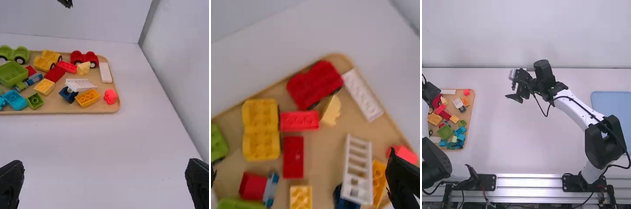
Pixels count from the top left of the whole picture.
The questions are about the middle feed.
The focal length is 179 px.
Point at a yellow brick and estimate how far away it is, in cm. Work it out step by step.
Location: (300, 197)
Edge pixels: (289, 197), (312, 197)
Size in the image = 312 - 289 = 23 px
True size ≈ 3.3 cm
Distance from the camera = focal length × true size / size in the image = 179 × 3.3 / 23 = 25.7 cm
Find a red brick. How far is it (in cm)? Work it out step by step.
Location: (294, 157)
Edge pixels: (293, 136), (293, 178)
Size in the image = 178 - 136 = 42 px
True size ≈ 6.4 cm
Distance from the camera = focal length × true size / size in the image = 179 × 6.4 / 42 = 27.3 cm
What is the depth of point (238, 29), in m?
0.35
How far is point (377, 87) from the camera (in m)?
0.34
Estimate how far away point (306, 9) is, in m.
0.38
